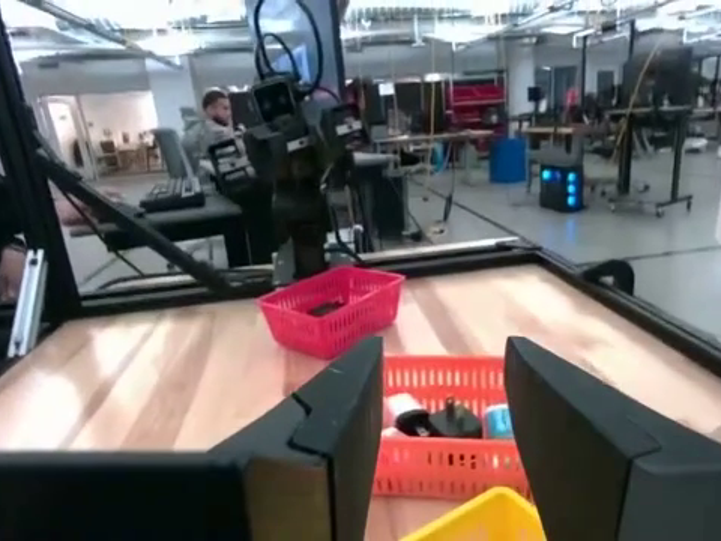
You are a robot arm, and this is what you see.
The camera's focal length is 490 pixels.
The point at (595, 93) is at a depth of 425.7 centimeters.
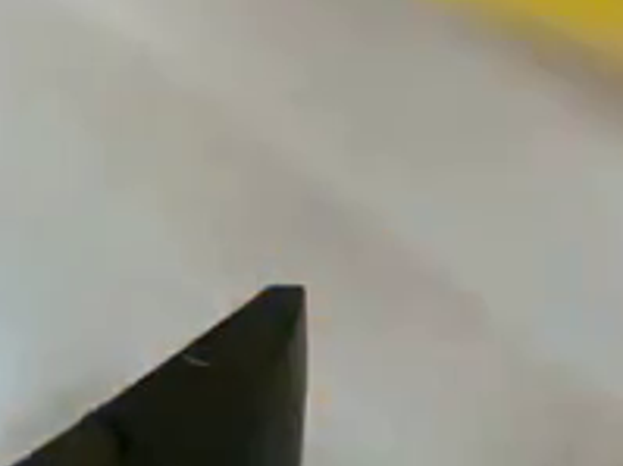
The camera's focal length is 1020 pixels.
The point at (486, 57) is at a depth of 19.4 centimeters.
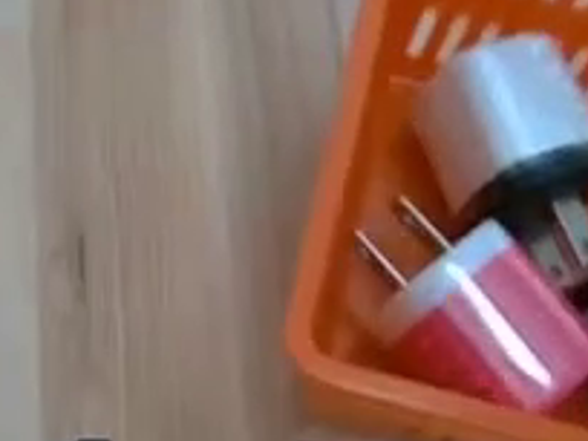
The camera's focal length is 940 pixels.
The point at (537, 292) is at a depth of 18.8 centimeters.
